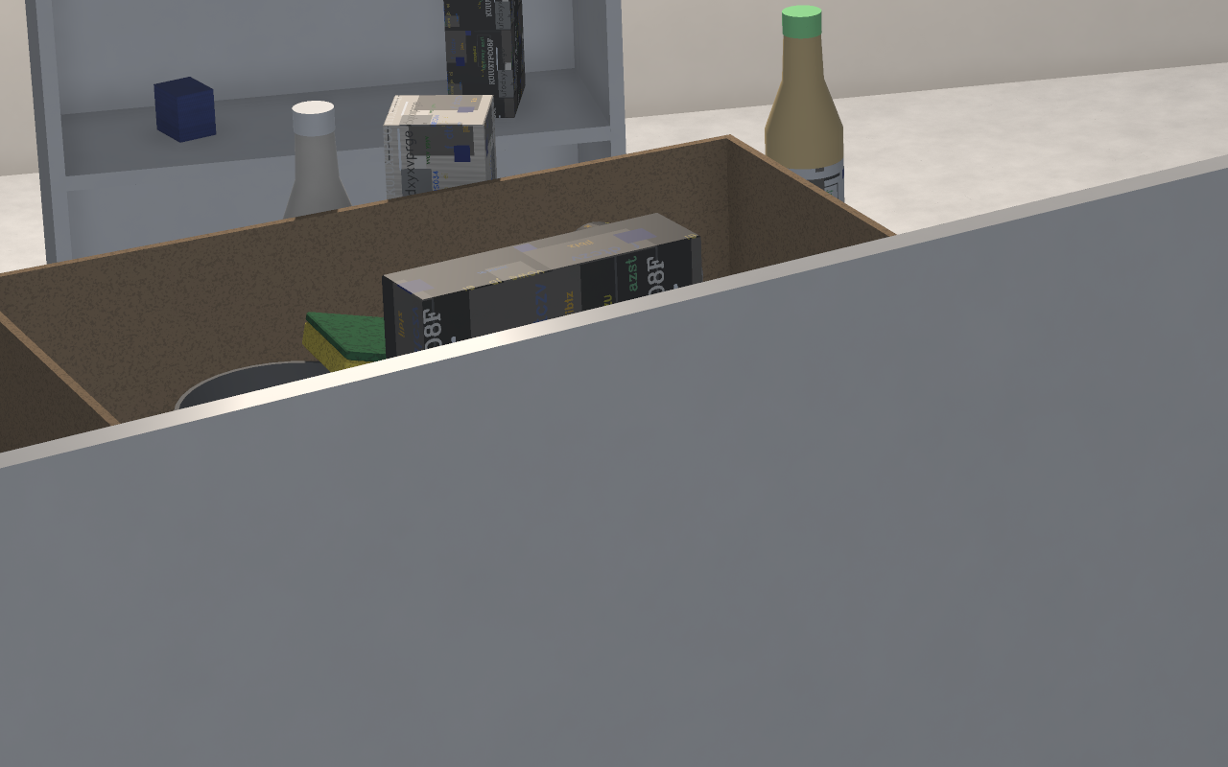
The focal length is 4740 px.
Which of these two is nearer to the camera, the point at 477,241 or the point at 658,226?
the point at 658,226

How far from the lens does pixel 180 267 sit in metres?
3.33

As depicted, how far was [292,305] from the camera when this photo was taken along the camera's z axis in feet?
11.10

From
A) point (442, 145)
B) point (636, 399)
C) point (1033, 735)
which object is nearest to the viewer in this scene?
point (636, 399)

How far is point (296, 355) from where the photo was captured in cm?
339.7

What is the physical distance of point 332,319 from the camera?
3.22 meters

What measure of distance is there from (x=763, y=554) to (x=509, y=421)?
214 millimetres

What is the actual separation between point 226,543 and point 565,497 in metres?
0.22

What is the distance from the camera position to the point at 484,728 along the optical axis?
2809 millimetres

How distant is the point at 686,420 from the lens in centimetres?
281.7

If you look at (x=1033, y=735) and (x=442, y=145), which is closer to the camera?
(x=1033, y=735)

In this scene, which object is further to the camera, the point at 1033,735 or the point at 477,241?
the point at 477,241

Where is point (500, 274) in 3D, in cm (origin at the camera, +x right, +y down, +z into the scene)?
(-6.9, -6.6, 286.0)

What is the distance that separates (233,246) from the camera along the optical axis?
334.6cm

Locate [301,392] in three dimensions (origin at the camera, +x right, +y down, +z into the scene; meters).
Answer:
(-0.176, 0.005, 2.674)

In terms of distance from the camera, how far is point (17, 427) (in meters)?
3.20

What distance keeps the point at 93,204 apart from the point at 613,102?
1.773ft

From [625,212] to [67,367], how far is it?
438 millimetres

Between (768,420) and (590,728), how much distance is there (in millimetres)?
214

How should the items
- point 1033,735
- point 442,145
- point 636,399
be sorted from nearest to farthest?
1. point 636,399
2. point 1033,735
3. point 442,145

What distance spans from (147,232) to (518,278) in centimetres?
190.4

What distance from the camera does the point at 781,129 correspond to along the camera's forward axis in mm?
3591

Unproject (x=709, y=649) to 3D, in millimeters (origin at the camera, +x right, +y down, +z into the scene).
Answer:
(58, 162, 2879)
